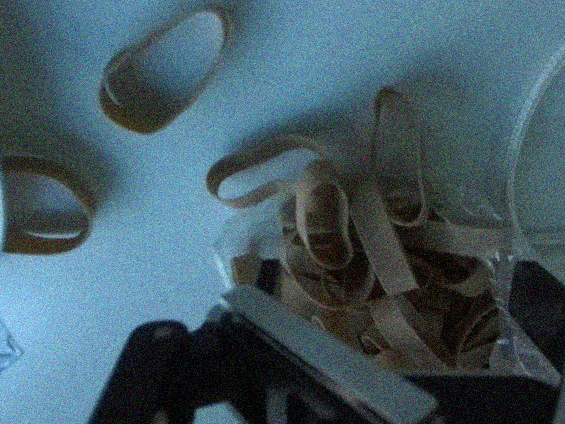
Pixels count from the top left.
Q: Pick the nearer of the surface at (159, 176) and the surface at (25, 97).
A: The surface at (25, 97).
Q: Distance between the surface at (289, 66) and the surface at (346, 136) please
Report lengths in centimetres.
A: Roughly 3.9 cm.
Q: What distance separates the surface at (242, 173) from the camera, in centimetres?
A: Roughly 18.6 cm.
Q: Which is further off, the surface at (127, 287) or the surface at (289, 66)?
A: The surface at (127, 287).
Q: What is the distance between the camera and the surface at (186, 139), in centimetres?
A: Roughly 17.5 cm.
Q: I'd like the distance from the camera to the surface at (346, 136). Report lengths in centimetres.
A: Roughly 18.3 cm.
